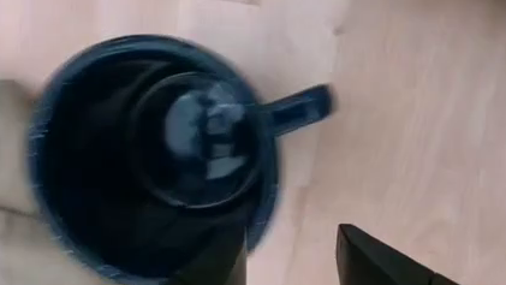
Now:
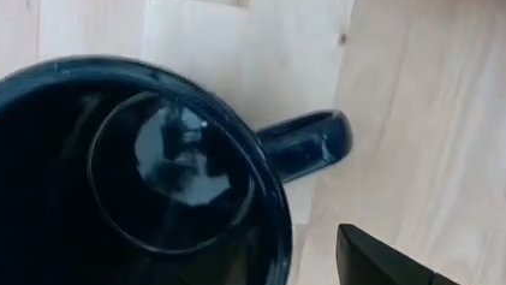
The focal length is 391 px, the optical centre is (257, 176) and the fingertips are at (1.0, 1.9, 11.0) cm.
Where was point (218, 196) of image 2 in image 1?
[232, 171]
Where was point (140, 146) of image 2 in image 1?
[169, 120]
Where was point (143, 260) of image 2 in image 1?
[172, 208]
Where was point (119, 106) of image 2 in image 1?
[159, 82]
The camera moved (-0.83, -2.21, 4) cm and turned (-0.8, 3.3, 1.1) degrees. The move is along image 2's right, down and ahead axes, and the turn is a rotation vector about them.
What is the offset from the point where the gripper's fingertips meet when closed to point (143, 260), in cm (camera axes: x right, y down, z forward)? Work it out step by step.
Match in image 1: (172, 208)
Lens distortion: small
Without the rotation = (172, 208) rotated by (0.8, -3.3, -1.1) degrees = (149, 205)
Disparity in y = 205 − 260 = -55 px
Pixels from centre = 205 − 176 = 29 px
Depth = (focal length × move down − pixels from centre × move ahead) ÷ disparity = (391 × (-2.21) − 29 × 4) ÷ (-55) = (-864.11 − 116) ÷ (-55) = -980.11 ÷ (-55) = 17.8 cm
Right of the camera = (x − centre x) × depth ÷ focal length = (143 − 257) × 17.8 ÷ 391 = -5.2 cm
Down from the camera = (y − centre y) × depth ÷ focal length = (260 − 176) × 17.8 ÷ 391 = 3.8 cm
From the fingertips = (right, down, depth) − fingertips = (-5.2, 3.8, 17.8) − (1.0, 1.9, 11.0) = (-6.2, 1.9, 6.8) cm
Would the fingertips close on that exact spot? no
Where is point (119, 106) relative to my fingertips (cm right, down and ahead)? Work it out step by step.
Match in image 1: (159, 82)
Lens distortion: small
Without the rotation = (159, 82) rotated by (0.8, -3.3, -1.1) degrees = (132, 77)
Disparity in y = 77 − 106 = -29 px
Pixels from centre = 77 − 176 = -99 px
Depth = (focal length × move down − pixels from centre × move ahead) ÷ disparity = (391 × (-2.21) − (-99) × 4) ÷ (-29) = (-864.11 − (-396)) ÷ (-29) = -468.11 ÷ (-29) = 16.1 cm
Right of the camera = (x − centre x) × depth ÷ focal length = (119 − 257) × 16.1 ÷ 391 = -5.7 cm
Down from the camera = (y − centre y) × depth ÷ focal length = (106 − 176) × 16.1 ÷ 391 = -2.9 cm
From the fingertips = (right, down, depth) − fingertips = (-5.7, -2.9, 16.1) − (1.0, 1.9, 11.0) = (-6.7, -4.8, 5.1) cm
Would the fingertips close on that exact spot? no
